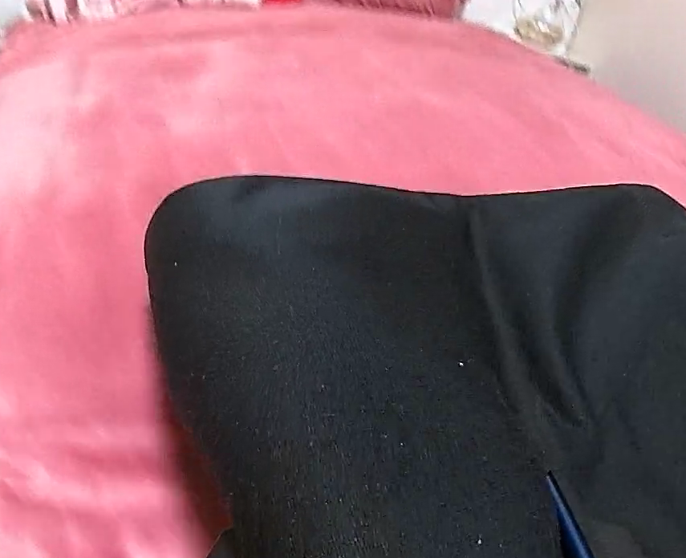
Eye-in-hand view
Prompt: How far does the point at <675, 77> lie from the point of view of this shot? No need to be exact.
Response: 64 inches

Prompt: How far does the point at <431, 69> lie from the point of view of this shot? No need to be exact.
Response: 33 inches

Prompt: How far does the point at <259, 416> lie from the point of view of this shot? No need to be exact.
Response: 4 inches

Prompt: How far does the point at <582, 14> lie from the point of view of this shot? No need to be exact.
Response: 81 inches

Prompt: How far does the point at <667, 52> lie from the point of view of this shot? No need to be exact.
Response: 65 inches

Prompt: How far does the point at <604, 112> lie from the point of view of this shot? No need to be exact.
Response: 36 inches

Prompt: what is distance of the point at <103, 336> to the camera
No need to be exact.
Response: 10 inches

